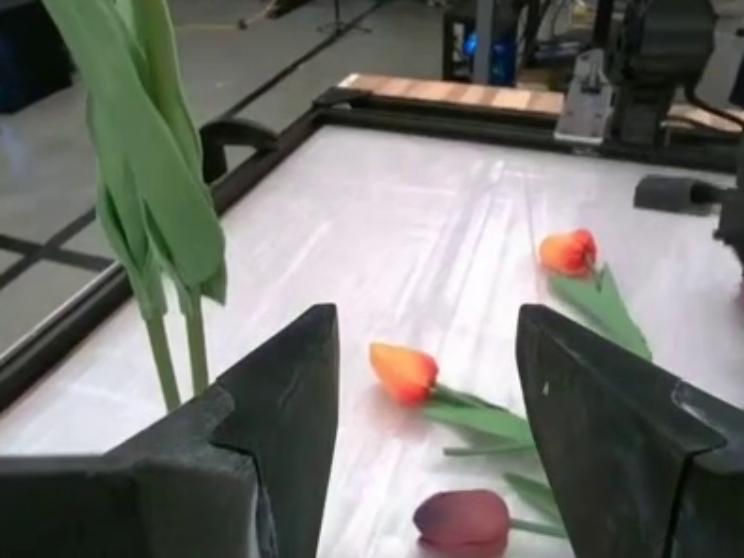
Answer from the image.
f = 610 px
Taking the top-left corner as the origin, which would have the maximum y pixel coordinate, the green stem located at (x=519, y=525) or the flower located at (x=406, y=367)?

The green stem.

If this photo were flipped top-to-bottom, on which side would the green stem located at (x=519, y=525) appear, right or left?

Right.

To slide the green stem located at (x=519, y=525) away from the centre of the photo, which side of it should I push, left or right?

Left.

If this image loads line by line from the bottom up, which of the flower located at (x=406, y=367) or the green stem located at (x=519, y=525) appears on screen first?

The green stem.

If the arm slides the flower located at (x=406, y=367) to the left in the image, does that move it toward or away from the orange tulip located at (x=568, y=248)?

Away from.

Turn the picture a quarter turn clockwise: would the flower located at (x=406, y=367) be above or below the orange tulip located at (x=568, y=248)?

Above.

